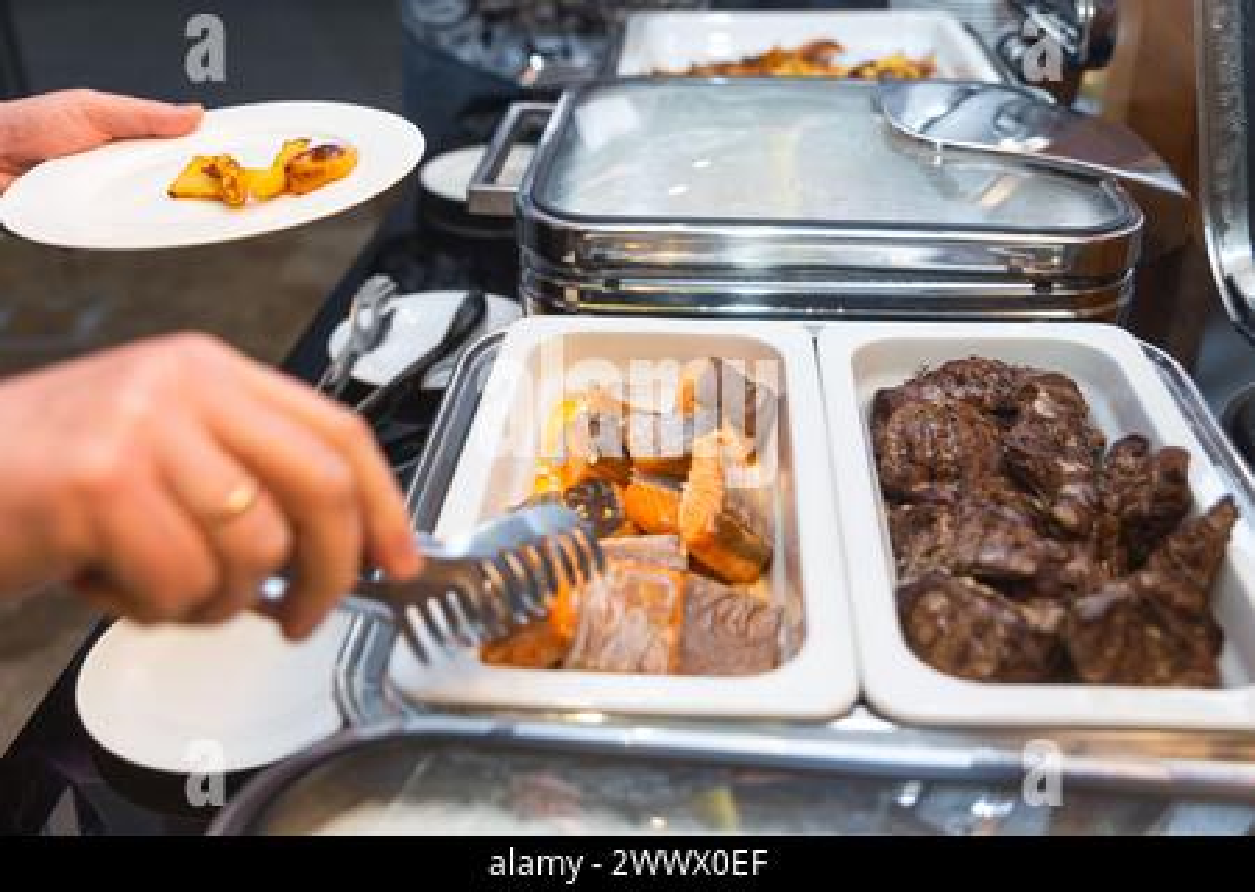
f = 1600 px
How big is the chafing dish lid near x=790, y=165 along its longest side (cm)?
50.8 cm

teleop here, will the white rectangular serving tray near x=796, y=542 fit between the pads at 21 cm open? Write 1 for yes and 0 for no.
0

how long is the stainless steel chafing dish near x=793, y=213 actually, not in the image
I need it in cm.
53.9 cm

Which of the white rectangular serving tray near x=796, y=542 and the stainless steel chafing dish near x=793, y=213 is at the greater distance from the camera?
the stainless steel chafing dish

